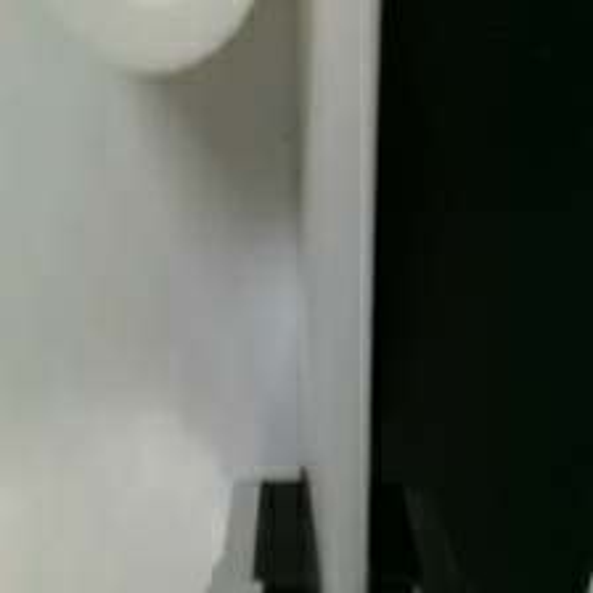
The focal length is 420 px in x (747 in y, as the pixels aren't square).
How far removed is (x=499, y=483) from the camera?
0.110 m

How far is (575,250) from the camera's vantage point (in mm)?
101

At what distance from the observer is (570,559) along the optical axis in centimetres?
11.8

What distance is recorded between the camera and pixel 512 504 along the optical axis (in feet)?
0.366

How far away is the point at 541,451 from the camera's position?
11.0cm

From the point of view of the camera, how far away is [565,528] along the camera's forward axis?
11.6 centimetres

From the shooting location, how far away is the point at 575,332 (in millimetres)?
105

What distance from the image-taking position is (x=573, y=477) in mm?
113
